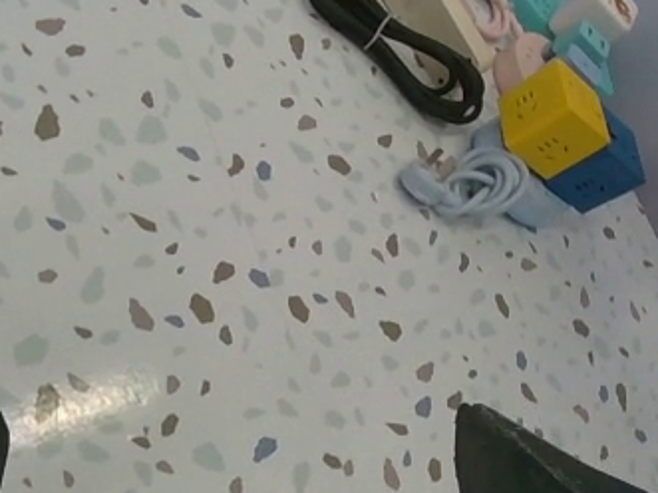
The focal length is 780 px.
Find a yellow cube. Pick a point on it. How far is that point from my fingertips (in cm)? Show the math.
Where the fingertips would meet: pixel (226, 415), depth: about 14.8 cm
Yellow cube: pixel (549, 116), depth: about 59.4 cm
Forward = object depth - fingertip depth = 59.4 - 14.8 = 44.6 cm
Right of the fingertips: about 22.4 cm
Down from the fingertips: about -15.5 cm
Distance = sqrt(forward^2 + right^2 + down^2) = sqrt(44.6^2 + 22.4^2 + (-15.5)^2) = 52.3 cm
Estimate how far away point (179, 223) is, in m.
0.469
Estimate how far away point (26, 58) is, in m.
0.452
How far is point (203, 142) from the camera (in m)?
0.505
